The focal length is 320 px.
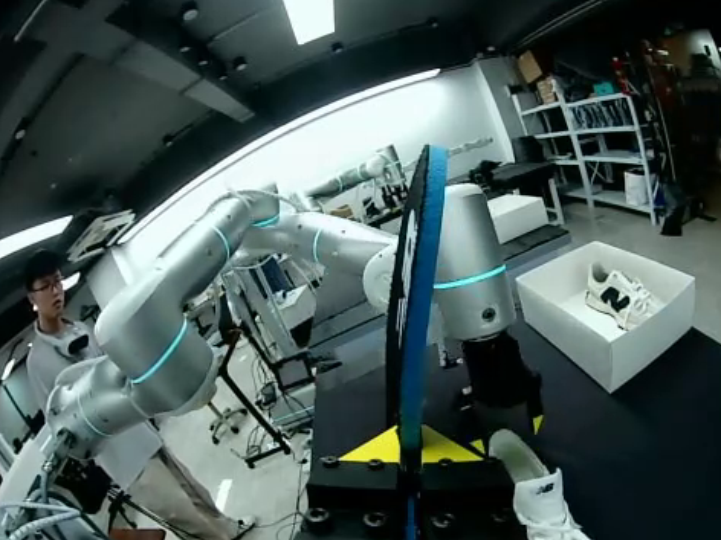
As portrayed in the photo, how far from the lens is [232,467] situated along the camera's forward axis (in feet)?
6.343

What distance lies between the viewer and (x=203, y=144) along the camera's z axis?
14.188 feet

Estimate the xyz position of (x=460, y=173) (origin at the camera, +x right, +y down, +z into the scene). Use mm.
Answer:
(1411, -1454, 4397)

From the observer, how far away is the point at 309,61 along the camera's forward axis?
3.969m

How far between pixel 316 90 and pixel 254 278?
340.5cm

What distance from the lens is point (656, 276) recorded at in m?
0.517

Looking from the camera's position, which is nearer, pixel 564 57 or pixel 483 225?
pixel 483 225

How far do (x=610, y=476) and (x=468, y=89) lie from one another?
516.0 centimetres

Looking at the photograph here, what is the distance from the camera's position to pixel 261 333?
2328mm

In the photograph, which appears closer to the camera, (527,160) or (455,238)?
(455,238)

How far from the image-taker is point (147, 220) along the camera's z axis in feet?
14.858

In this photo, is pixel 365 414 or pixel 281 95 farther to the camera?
pixel 281 95

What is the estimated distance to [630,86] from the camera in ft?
6.146

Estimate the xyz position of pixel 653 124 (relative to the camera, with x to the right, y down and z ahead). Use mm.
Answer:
(2666, -1568, 1872)

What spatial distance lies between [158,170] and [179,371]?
540.2 centimetres

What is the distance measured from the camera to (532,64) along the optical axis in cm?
340.3

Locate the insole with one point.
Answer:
[416,318]

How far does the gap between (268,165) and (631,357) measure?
477.8 centimetres
